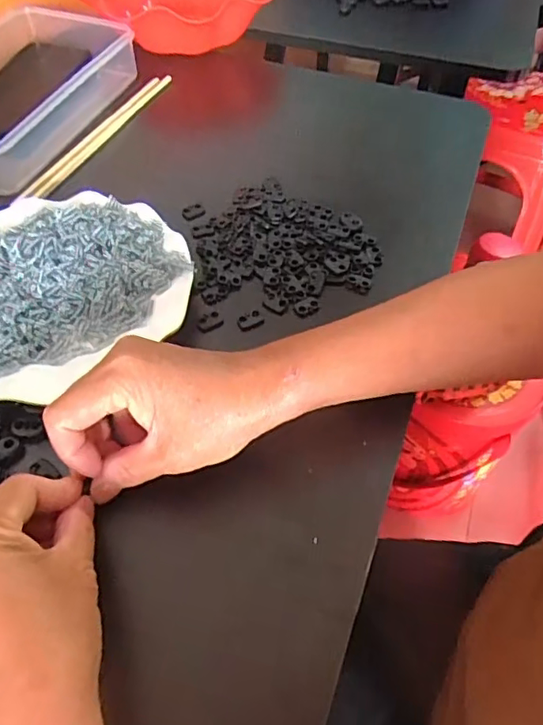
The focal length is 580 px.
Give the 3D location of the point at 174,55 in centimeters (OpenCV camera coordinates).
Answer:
(-11.0, -34.8, 62.9)

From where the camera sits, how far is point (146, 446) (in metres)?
0.30

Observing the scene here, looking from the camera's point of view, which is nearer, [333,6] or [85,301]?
[85,301]

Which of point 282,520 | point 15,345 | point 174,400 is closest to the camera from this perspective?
point 174,400

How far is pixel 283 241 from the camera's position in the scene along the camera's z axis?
443mm

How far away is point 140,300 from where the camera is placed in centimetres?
39.6

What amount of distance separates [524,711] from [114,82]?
0.63 metres

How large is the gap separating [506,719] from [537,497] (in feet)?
3.17

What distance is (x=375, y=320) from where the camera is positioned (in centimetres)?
33.9

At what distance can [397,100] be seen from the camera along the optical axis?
0.60 m

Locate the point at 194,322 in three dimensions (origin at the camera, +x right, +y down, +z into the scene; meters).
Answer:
(-0.054, -0.028, 0.402)

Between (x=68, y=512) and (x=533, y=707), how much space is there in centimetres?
25.9

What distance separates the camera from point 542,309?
330mm

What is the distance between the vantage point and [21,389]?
0.35 metres

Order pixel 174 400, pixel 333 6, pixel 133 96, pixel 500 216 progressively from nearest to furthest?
pixel 174 400, pixel 133 96, pixel 333 6, pixel 500 216

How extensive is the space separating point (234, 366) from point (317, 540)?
0.10 metres

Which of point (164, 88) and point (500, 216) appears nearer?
point (164, 88)

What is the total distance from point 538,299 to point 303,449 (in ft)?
0.53

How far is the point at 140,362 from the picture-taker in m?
0.29

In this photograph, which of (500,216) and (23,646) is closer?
(23,646)

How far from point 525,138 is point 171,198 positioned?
0.74 m

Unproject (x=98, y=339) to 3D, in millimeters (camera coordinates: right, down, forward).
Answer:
(-117, -16, 389)

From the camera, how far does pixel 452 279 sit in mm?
349
